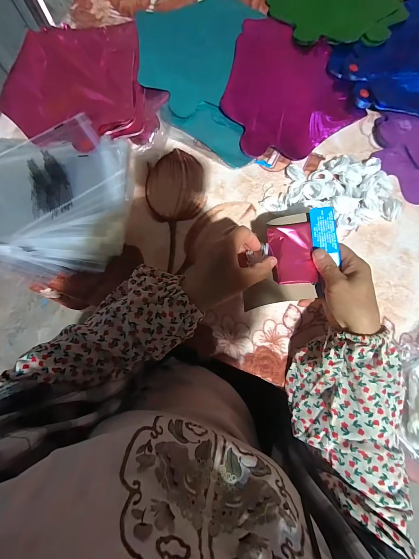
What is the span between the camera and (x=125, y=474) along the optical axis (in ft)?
0.68

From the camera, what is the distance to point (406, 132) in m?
0.41

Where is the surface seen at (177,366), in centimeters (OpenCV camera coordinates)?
(-6.5, 17.5, 51.0)

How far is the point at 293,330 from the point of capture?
0.36m

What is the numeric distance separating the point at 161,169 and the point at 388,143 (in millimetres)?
374

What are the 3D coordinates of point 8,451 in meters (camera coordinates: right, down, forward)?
(-0.158, 0.135, 0.198)

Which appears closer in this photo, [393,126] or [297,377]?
[297,377]

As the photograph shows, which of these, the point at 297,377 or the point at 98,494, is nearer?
the point at 98,494

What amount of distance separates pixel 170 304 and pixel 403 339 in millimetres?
337

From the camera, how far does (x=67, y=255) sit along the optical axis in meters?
0.37

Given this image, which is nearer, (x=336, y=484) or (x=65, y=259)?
(x=336, y=484)

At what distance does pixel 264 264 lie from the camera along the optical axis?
305mm

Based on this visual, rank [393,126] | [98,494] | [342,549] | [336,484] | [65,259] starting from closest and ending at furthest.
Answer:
[98,494] → [342,549] → [336,484] → [65,259] → [393,126]

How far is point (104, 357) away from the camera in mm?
290

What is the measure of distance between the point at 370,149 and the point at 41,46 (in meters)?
0.57

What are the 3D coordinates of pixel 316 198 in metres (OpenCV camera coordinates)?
(0.165, -0.125, 0.389)

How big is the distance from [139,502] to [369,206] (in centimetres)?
45.8

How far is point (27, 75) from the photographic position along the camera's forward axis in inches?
16.45

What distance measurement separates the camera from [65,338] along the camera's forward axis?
302 millimetres

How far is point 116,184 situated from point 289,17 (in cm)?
44.7

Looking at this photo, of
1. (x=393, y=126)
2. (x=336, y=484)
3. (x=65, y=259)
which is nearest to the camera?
(x=336, y=484)

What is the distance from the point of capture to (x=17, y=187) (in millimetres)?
364

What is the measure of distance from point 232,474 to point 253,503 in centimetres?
2.9
